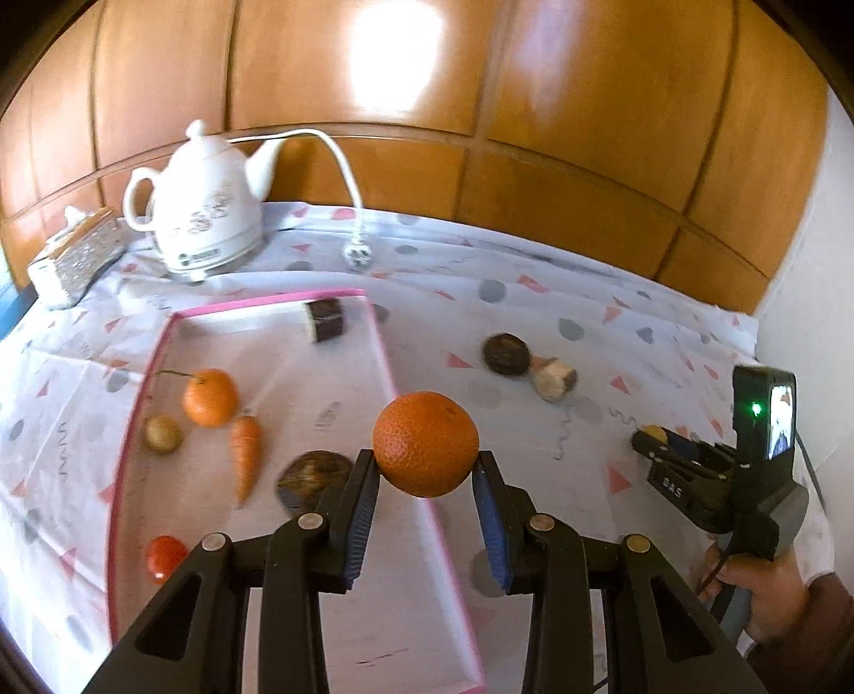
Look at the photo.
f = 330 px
[request] Would the right arm have the shorter reach to the white kettle, if arms stood at the photo's left and right edges?
[reply] no
[request] Suppose someone at the camera is told the dark round fruit seen at <505, 353> is rightward of the white kettle. Were they told the truth?
[reply] yes
[request] In the camera image, which way should you move to go from the carrot toward the dark round fruit seen at <505, 353>, right or left?
[reply] right
